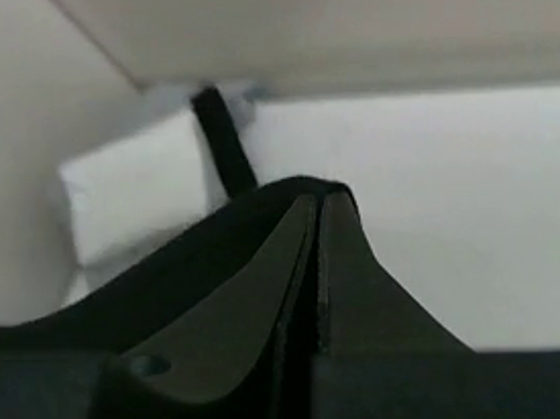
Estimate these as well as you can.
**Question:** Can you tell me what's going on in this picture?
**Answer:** A blurry wrist-camera view shows a dark gripper pointing towards a pale surface, with a white boxy object and a black strip near the upper left.

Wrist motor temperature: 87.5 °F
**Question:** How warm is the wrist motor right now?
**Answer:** 87.5 °F

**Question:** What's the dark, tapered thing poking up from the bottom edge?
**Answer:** The gripper's jaws.

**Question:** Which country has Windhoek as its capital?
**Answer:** Namibia

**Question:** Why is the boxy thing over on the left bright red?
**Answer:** It isn't red; it's white.

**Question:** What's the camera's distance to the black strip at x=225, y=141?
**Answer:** Approximately 89.6 cm.

